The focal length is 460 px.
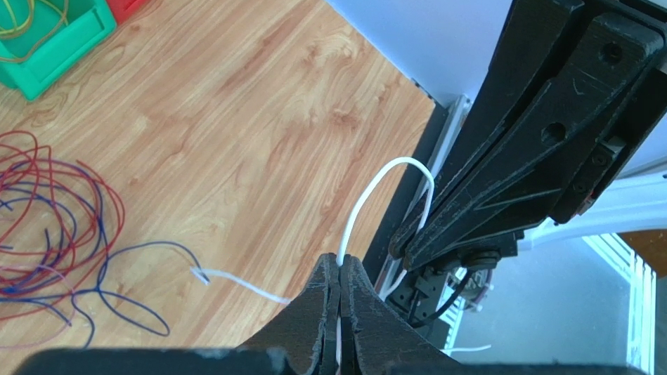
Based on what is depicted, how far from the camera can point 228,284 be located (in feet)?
1.527

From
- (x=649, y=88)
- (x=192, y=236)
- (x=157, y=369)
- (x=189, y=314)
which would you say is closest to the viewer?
(x=157, y=369)

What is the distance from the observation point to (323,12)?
68.5cm

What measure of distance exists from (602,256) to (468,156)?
80.6 centimetres

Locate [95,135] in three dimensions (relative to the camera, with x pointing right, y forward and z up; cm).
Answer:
(-23.2, 45.2, 5.0)

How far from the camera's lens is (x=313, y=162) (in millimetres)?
577

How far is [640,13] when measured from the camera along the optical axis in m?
0.158

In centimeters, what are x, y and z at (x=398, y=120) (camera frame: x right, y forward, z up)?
(9.7, 68.7, 10.0)

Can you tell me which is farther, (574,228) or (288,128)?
(288,128)

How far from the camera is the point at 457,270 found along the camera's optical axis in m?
0.641

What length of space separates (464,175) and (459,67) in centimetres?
61.1

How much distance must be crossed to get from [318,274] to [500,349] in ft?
1.945

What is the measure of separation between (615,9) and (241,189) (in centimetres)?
41.0

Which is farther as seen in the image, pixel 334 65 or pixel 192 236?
pixel 334 65

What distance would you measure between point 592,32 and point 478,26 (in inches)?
22.74

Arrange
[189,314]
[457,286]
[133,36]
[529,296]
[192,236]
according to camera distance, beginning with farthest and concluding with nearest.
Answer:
[529,296]
[457,286]
[133,36]
[192,236]
[189,314]

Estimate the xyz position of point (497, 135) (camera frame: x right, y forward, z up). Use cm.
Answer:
(6.7, 18.7, 2.1)

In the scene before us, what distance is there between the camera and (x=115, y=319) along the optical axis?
15.82 inches

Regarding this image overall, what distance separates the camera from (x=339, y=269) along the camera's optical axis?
0.128 meters

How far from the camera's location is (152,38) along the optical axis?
0.522 meters

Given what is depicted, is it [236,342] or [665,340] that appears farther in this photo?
[665,340]

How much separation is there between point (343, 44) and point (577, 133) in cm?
55.1

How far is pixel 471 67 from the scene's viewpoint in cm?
74.3
